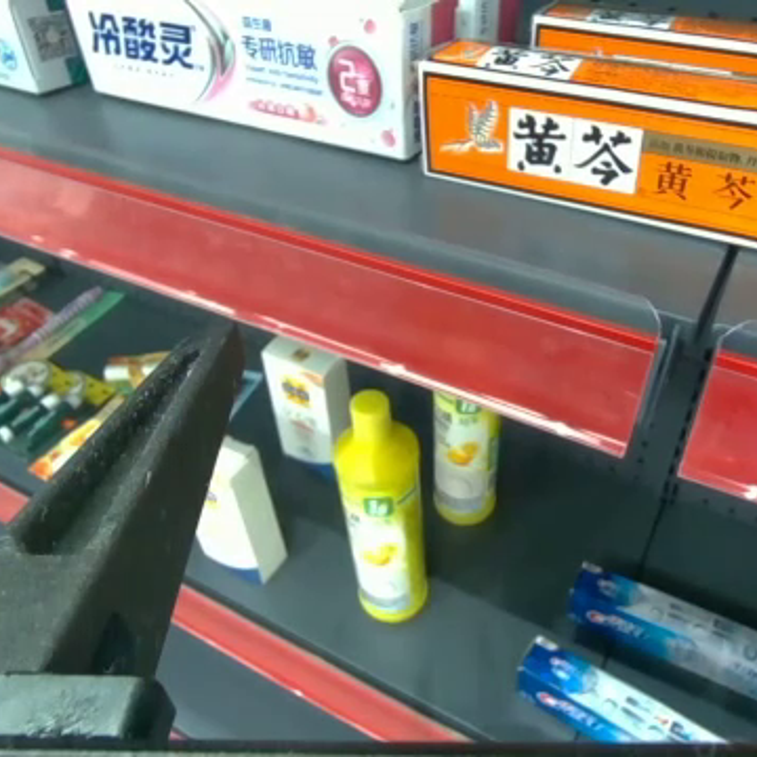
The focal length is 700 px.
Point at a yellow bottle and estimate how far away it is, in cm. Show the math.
Pixel: (379, 444)
Opposite edges: (346, 509), (422, 503)
Span in the image = sqrt((422 - 346)^2 + (509 - 503)^2) = 76 px
Physical span: about 5.4 cm
Depth = focal length * physical span / span in the image = 700 * 5.4 / 76 = 49.7 cm
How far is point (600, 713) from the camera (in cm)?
50.4
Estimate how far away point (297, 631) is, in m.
0.580
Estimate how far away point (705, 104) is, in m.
0.226
